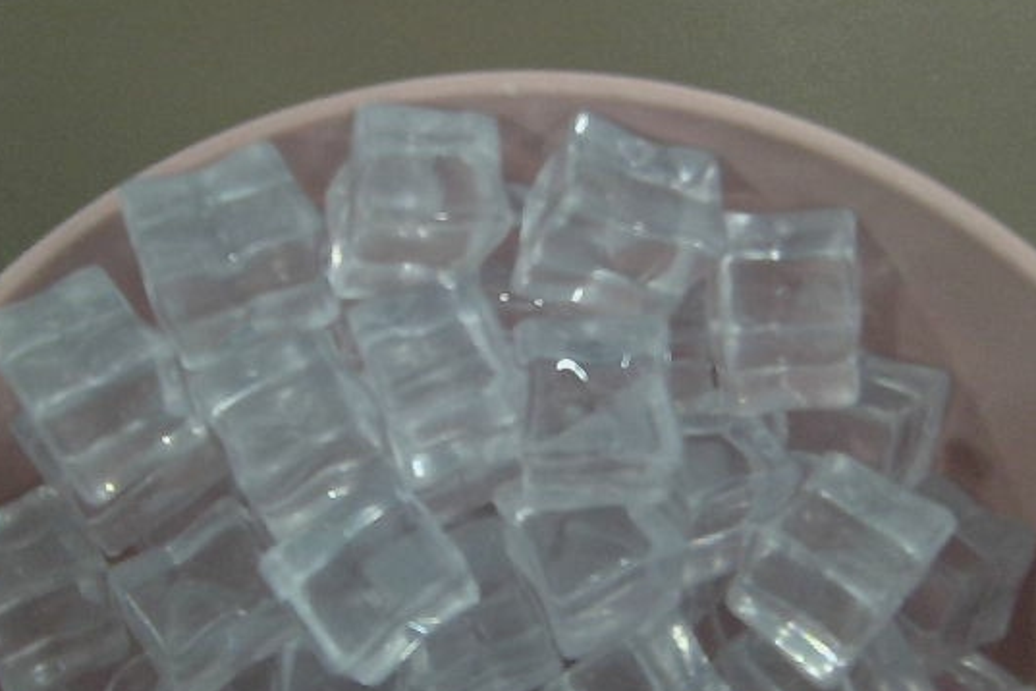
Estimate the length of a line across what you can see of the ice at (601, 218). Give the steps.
Real size ~ 2.9 cm
Edges: (530, 194), (712, 256)
Apparent size = sqrt((712 - 530)**2 + (256 - 194)**2) = 192 px
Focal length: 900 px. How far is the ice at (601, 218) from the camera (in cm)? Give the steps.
Depth = focal length * real size / apparent size = 900 * 2.9 / 192 = 13.6 cm
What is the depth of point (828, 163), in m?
0.13
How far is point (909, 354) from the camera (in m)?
0.14
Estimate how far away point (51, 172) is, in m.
0.24
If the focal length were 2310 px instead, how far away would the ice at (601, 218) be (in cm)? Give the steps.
Depth = focal length * real size / apparent size = 2310 * 2.9 / 192 = 34.9 cm
